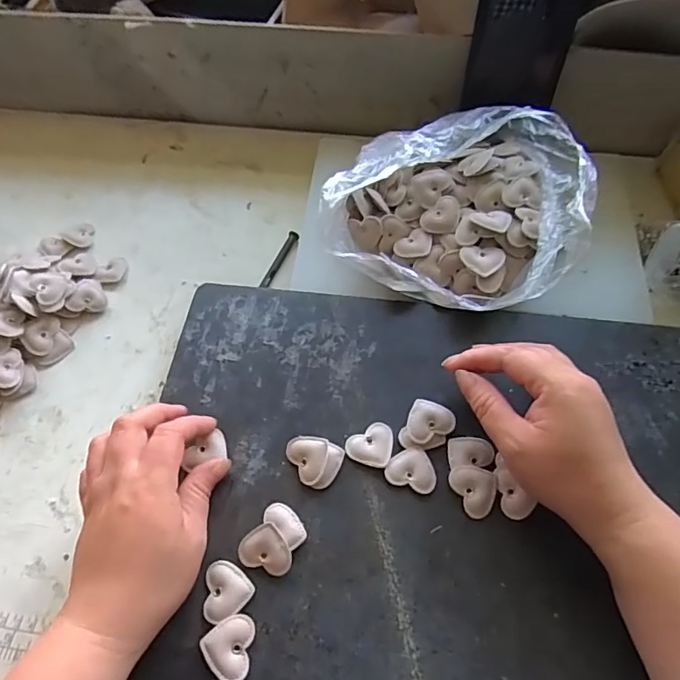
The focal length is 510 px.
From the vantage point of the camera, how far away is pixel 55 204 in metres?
0.518

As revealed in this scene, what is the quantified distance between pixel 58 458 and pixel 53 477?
0.015 meters

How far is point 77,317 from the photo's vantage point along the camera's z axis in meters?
0.447

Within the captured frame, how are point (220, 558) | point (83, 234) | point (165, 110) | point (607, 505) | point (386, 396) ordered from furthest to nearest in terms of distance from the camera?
point (165, 110) → point (83, 234) → point (386, 396) → point (220, 558) → point (607, 505)

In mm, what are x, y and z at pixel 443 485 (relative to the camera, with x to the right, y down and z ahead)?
(70, 98, 347)

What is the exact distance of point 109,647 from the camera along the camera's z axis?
0.267 meters

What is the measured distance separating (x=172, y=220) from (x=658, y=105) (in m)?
0.463

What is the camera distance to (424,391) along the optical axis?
1.247ft

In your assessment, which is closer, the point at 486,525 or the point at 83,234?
the point at 486,525

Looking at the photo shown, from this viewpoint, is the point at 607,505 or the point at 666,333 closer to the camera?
the point at 607,505

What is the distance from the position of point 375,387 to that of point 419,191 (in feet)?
0.563

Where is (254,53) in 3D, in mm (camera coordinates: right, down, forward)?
(-85, -284, 511)

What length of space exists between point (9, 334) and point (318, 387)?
25.5cm

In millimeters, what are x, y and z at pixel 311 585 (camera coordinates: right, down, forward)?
(-18, 153, 322)

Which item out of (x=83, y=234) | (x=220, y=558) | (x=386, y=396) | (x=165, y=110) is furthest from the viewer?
(x=165, y=110)

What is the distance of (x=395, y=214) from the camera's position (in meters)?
0.443

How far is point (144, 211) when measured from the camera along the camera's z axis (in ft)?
1.684

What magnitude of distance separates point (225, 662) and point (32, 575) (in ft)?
0.518

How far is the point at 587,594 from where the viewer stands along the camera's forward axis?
0.311 metres

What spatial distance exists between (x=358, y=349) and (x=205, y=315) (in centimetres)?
12.9

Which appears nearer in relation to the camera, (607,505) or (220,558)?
(607,505)

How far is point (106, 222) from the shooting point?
1.663ft

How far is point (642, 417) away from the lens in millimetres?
367
